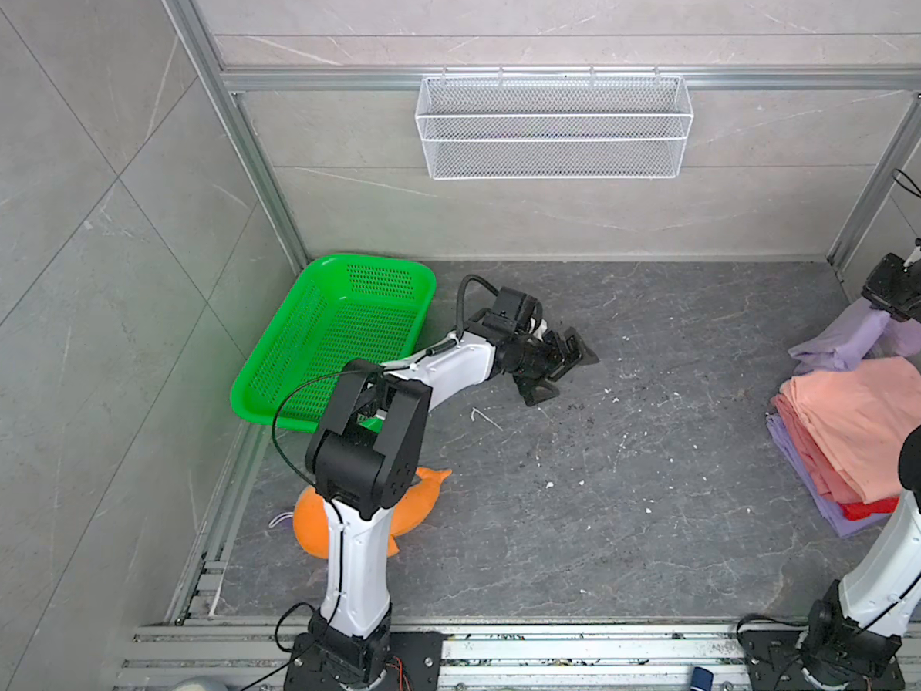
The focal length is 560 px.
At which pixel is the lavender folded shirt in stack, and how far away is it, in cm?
(844, 527), 85.8 cm
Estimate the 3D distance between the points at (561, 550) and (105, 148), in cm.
82.5
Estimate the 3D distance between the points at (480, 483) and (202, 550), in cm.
45.6
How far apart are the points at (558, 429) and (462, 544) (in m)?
0.24
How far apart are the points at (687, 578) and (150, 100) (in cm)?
104.0
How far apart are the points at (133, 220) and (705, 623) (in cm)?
97.6
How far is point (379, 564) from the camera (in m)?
0.63
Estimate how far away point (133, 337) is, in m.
0.77
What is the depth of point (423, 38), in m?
0.89
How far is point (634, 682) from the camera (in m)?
0.74
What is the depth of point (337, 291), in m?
1.15
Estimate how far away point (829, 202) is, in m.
1.16
